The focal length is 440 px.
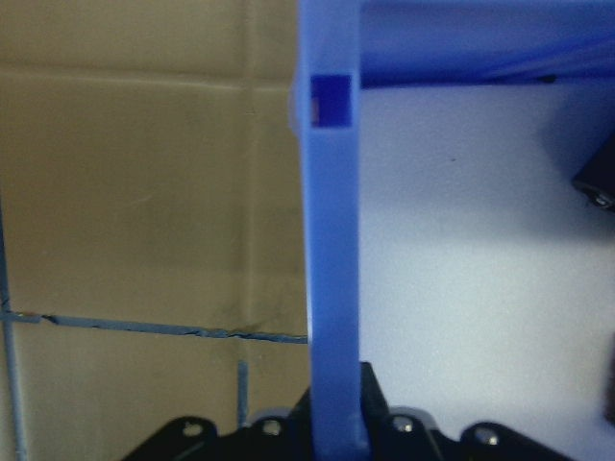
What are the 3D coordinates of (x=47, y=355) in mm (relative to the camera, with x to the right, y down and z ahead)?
(-266, 127, 446)

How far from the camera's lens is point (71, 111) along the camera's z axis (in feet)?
1.308

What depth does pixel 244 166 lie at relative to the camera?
0.401m

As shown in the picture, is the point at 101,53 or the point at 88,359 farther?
the point at 88,359

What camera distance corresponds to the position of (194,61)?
0.386 meters

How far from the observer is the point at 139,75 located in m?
0.390

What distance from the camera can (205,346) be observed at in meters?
0.436

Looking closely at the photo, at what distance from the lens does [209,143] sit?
0.398 m

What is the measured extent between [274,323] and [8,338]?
0.887 ft

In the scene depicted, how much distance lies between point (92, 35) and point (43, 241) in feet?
0.643

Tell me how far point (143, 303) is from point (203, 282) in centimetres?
6.3

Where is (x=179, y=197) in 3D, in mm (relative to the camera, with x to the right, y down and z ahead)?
(-122, -30, 409)

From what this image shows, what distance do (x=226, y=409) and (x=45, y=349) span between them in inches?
7.53

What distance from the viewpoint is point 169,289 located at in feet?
1.399

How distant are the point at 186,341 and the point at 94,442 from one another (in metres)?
0.156

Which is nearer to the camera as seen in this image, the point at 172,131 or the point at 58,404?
the point at 172,131

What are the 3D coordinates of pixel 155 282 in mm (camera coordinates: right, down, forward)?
(-150, 51, 426)

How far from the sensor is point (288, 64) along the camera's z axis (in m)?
0.383

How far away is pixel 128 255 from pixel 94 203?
0.058 meters

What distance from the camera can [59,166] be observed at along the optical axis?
40.9 centimetres
